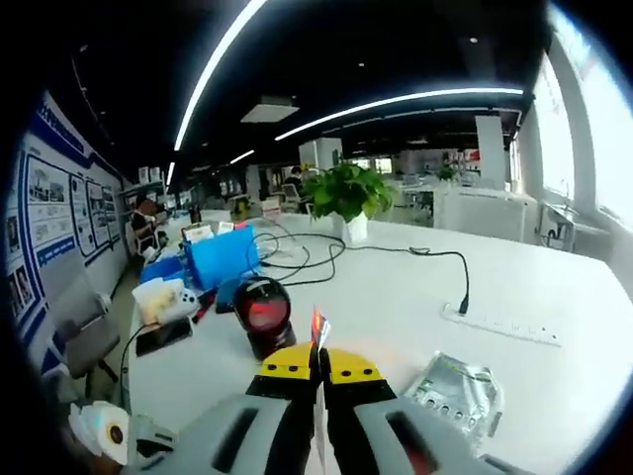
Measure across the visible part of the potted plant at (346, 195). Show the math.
Real size ≈ 24.3 cm
Opposite edges: (320, 174), (372, 216)
Apparent size = √((372 − 320)² + (216 − 174)²) = 67 px
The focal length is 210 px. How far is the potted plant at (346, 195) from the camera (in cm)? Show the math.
Depth = focal length × real size / apparent size = 210 × 24.3 / 67 = 76.2 cm
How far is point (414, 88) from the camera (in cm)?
264.2
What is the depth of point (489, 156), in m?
3.39
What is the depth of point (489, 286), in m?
0.40
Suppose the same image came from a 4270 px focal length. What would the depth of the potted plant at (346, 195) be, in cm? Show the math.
Depth = focal length × real size / apparent size = 4270 × 24.3 / 67 = 1548.7 cm
